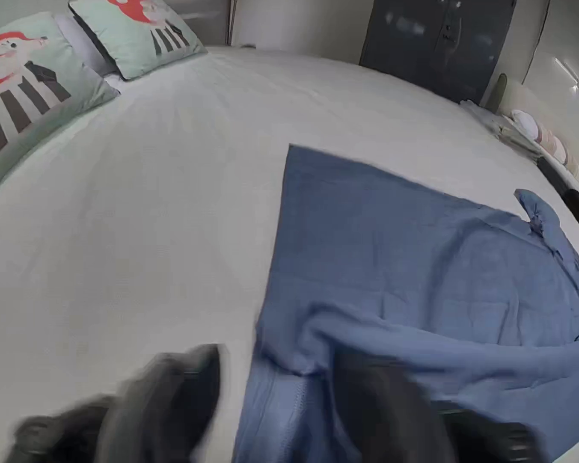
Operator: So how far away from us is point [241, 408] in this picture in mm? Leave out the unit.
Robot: 115
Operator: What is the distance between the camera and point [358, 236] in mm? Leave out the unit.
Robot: 212
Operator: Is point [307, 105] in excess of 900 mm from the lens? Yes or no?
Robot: No.
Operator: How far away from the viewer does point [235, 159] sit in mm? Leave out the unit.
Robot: 265
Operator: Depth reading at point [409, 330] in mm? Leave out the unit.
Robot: 154
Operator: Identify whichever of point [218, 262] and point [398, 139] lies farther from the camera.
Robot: point [398, 139]
